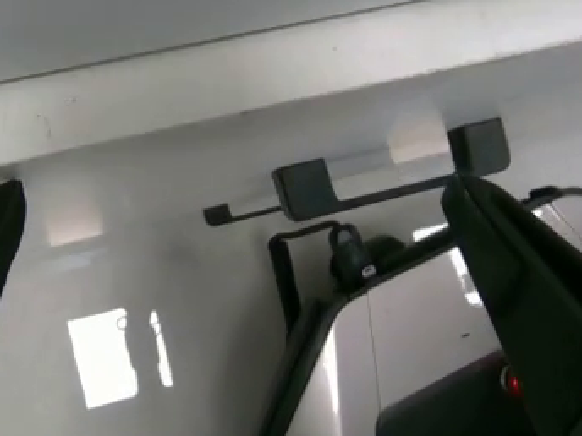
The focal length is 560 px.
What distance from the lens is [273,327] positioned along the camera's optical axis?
0.597m

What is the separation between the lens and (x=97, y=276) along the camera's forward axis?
554mm

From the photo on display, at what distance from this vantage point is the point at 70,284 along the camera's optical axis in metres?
0.547

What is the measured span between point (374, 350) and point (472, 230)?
354mm

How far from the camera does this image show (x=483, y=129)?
0.816ft

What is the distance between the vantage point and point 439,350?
1.556ft

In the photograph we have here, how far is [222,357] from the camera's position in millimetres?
583

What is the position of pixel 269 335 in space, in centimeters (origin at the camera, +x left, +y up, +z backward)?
(2.4, -12.6, -59.6)

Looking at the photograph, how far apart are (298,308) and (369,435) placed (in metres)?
0.150

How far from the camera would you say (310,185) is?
223mm

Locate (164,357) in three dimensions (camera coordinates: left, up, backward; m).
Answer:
(0.132, -0.147, -0.567)

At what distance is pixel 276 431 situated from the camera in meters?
0.455

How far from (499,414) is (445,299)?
0.376ft

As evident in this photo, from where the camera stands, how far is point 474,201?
121 millimetres

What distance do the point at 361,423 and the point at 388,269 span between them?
0.125 meters

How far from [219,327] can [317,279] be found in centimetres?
11.6

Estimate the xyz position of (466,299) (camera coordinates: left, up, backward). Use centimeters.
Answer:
(-13.9, -6.7, -48.0)
